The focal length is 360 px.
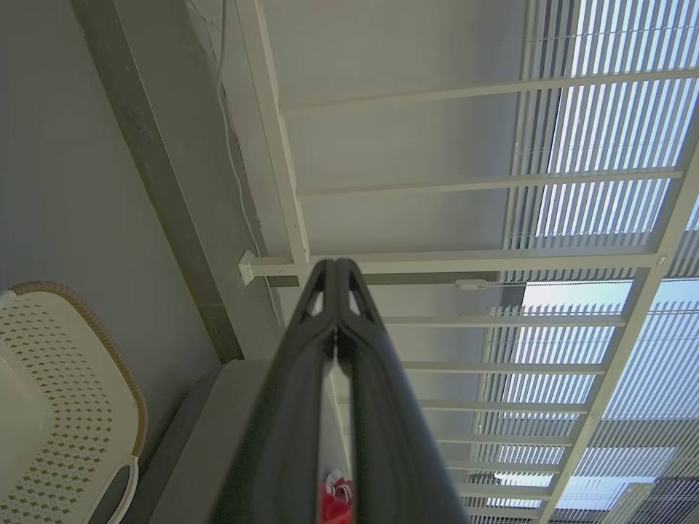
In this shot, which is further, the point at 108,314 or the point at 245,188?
the point at 245,188

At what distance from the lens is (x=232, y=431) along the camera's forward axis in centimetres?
64.4

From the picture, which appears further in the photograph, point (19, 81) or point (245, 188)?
point (245, 188)

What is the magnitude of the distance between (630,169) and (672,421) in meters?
1.119

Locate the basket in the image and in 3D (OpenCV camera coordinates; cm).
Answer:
(74, 364), at (-35.5, 13.4, 43.2)

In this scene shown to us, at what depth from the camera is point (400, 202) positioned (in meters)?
1.085

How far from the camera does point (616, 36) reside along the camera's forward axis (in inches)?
28.39

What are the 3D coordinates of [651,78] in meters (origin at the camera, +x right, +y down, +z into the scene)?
(0.619, -0.377, 0.732)

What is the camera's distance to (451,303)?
1186mm

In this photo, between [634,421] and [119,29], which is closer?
[119,29]

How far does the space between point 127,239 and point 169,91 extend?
0.303m

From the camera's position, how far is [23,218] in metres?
0.440

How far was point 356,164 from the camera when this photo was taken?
104.5 cm

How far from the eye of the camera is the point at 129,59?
559mm

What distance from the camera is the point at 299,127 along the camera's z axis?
1000 millimetres

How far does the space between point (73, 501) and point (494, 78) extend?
113.2 cm

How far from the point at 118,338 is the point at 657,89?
3.901 ft

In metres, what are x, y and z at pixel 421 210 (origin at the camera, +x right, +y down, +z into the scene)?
(0.218, -0.157, 1.092)
